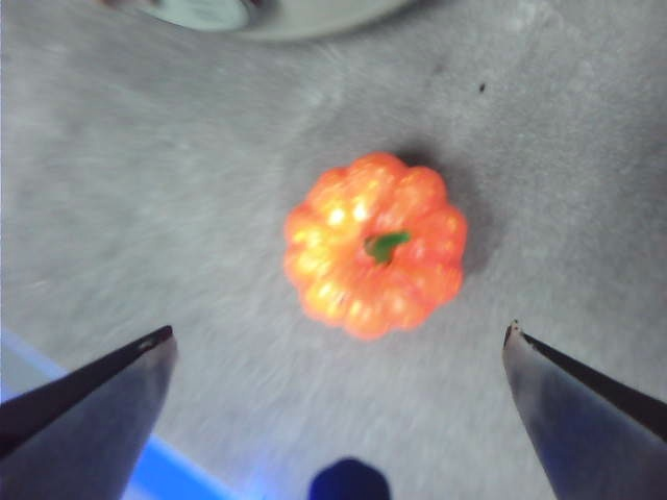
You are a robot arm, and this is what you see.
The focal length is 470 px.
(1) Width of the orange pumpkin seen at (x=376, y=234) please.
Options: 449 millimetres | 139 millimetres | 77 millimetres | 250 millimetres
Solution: 77 millimetres
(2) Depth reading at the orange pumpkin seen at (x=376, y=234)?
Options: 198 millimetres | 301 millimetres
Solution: 198 millimetres
